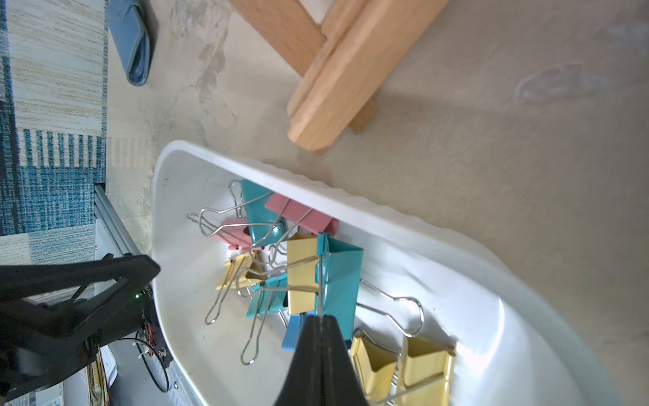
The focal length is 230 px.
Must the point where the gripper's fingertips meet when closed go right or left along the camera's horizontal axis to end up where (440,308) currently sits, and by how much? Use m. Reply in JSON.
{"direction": "right", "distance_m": 0.066}

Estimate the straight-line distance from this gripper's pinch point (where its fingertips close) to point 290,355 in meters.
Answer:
0.112

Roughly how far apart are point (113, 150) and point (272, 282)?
1.479 feet

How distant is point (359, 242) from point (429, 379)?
76 mm

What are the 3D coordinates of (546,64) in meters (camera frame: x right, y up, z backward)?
(0.094, 0.052, -0.094)

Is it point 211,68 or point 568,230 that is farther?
point 211,68

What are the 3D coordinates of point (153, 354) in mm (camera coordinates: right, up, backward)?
(-280, -240, -381)

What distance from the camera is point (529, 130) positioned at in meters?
0.099

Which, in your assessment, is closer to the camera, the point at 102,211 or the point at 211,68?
the point at 211,68

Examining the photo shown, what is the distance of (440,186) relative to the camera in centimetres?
12.1

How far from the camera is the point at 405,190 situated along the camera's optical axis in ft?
0.430

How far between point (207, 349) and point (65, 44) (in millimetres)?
556

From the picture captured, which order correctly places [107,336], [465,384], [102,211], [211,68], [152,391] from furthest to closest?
[102,211] > [152,391] > [107,336] > [211,68] > [465,384]

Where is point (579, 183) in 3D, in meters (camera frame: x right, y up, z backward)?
(0.105, 0.007, -0.092)

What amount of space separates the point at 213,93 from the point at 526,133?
0.247m

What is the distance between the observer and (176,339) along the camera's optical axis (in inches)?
6.84

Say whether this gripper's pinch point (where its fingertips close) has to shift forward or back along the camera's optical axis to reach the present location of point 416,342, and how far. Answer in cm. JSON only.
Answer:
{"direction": "forward", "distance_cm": 3.3}

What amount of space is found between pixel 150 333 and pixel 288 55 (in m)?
0.447

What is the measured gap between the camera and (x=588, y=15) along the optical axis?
0.086 meters

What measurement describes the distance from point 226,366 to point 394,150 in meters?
0.186

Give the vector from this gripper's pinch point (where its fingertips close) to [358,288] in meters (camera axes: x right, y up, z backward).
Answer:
(0.023, 0.000, -0.047)

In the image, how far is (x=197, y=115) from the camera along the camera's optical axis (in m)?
0.251

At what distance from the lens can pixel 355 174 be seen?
14.8cm

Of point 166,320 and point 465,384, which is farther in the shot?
point 166,320

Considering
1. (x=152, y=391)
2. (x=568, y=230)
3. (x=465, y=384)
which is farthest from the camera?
(x=152, y=391)

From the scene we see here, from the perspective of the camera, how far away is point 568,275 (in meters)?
0.097

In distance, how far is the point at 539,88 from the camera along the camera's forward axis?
0.096 meters
